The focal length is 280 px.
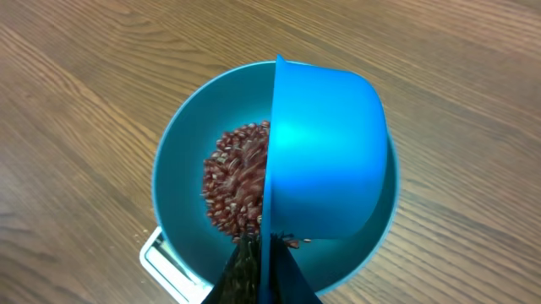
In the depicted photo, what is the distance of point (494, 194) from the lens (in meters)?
0.257

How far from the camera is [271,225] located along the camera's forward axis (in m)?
0.107

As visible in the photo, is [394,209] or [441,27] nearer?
[394,209]

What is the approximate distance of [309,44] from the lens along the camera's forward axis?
0.334 meters

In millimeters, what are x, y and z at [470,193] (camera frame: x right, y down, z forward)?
(193, 41, 259)

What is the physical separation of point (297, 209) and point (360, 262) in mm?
85

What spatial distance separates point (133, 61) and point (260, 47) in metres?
0.169

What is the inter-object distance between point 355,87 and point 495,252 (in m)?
0.244

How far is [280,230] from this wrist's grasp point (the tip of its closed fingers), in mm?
16

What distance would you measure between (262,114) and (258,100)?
0.055 feet

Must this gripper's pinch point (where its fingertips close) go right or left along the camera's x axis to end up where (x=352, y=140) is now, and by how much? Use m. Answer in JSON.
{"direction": "right", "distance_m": 0.030}

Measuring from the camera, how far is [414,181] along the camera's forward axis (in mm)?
269

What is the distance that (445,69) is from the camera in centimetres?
30.3

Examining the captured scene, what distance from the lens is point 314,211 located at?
0.102 meters

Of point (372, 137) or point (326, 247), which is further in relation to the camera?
point (326, 247)

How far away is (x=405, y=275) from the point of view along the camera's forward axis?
0.802ft

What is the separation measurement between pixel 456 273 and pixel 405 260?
1.71 inches

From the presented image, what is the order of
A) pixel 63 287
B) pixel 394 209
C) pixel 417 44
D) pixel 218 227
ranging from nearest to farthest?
pixel 394 209 → pixel 218 227 → pixel 63 287 → pixel 417 44

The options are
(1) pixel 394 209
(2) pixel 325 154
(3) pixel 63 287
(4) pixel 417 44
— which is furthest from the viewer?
(4) pixel 417 44

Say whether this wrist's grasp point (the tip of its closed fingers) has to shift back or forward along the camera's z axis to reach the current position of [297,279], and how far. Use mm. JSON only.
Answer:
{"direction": "back", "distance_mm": 32}

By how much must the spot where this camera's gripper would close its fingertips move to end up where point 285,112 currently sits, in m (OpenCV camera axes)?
(0.006, -0.048, 0.000)

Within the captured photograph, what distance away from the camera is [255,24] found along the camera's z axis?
1.160 ft

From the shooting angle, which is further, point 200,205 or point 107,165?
point 107,165

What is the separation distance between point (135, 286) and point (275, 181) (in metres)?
0.253

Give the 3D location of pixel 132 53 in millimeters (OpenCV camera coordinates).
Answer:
(-181, -129, 362)

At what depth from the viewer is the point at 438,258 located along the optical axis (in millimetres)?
245

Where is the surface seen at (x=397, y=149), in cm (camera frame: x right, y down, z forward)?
(13.3, -0.2, 28.1)
